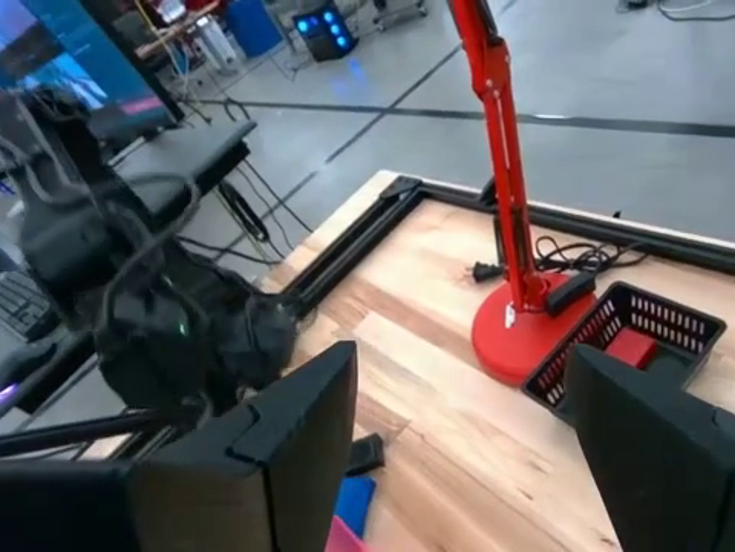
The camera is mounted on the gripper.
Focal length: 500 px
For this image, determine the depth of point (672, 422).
0.06 metres
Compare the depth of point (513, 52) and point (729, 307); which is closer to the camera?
point (729, 307)
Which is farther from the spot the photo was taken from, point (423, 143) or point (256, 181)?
point (256, 181)
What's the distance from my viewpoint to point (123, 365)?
0.35 metres
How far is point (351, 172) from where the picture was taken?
3.18 metres
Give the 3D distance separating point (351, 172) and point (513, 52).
1.41 metres
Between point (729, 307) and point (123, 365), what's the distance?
0.54 metres
